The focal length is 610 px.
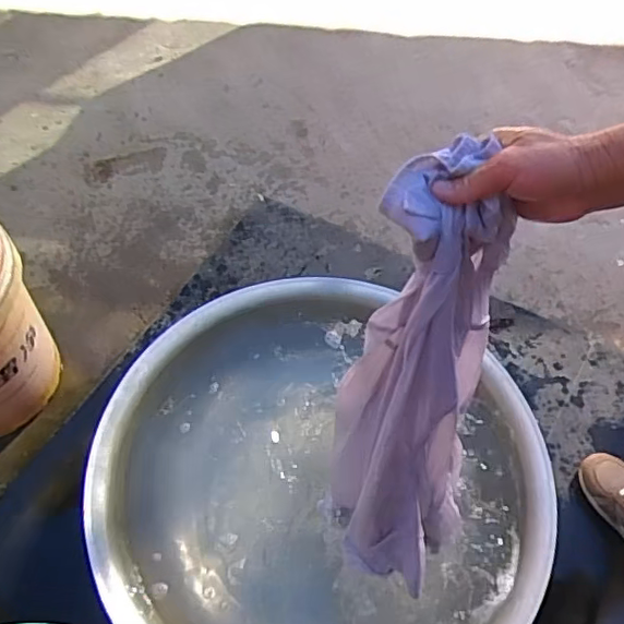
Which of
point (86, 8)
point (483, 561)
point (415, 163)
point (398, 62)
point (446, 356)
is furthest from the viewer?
point (86, 8)

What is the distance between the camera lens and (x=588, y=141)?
395 millimetres

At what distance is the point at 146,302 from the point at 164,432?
1.141ft

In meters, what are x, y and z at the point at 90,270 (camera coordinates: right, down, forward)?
(-0.450, -0.085, 1.244)

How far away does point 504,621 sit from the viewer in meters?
0.81

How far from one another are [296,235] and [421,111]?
0.54 m

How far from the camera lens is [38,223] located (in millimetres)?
1274

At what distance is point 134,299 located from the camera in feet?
4.03

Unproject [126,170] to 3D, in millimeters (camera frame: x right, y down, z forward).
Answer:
(-423, -321, 1393)

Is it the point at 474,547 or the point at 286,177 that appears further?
the point at 286,177

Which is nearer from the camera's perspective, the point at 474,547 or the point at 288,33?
the point at 474,547

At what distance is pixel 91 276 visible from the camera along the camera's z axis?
123.6cm

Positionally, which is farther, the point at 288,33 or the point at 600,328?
the point at 288,33

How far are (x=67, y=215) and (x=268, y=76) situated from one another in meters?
0.65

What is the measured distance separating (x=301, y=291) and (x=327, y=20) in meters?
1.90

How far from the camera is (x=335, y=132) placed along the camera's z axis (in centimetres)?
151.7

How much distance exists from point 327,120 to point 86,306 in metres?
0.75

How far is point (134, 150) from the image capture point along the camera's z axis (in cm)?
141.6

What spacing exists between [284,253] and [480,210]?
89.4 centimetres

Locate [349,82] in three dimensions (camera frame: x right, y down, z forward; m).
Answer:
(0.099, -0.606, 1.619)

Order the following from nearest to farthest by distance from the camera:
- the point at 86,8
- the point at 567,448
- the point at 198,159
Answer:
the point at 567,448 < the point at 198,159 < the point at 86,8

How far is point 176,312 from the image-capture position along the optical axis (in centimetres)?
121.0

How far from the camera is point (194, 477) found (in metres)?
0.96
